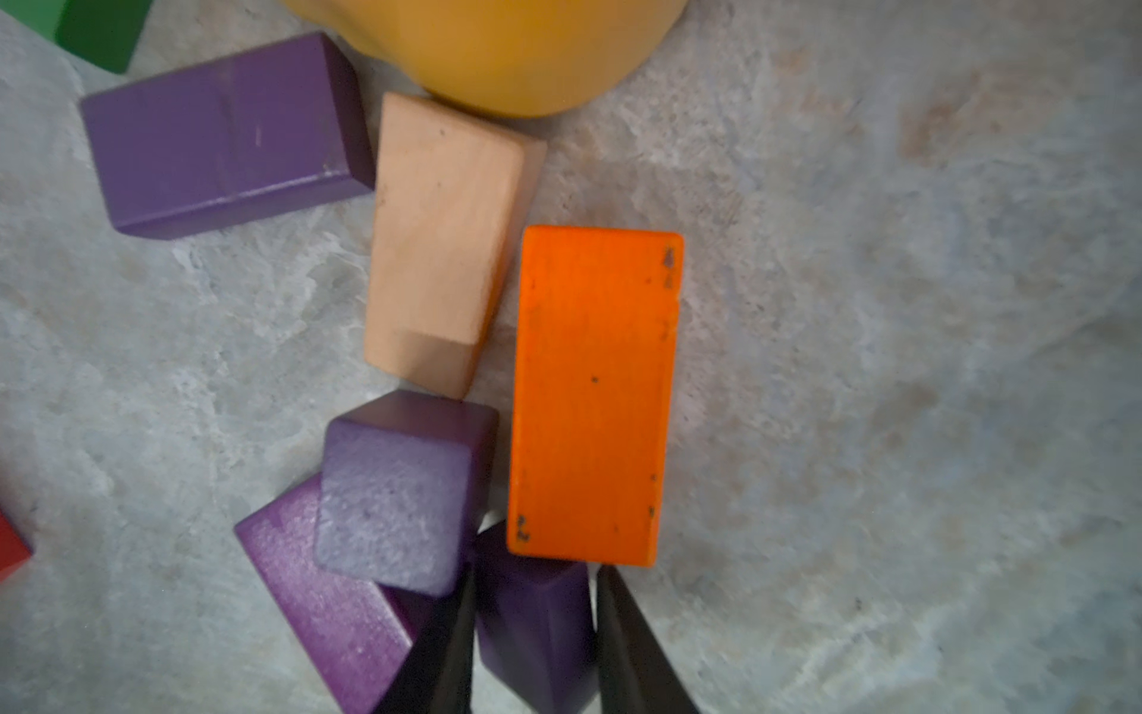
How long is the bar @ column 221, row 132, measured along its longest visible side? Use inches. Looks like 2.3 inches.
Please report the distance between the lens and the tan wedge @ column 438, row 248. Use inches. Maybe 3.3 inches.
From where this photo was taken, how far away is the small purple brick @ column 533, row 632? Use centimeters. Close to 7.7 centimeters.
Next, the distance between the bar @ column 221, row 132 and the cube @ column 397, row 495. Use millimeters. Somewhere around 81 millimeters.
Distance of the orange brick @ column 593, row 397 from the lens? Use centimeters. 7.3 centimeters, roughly.
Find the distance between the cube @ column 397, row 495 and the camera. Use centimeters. It's 7.5 centimeters away.
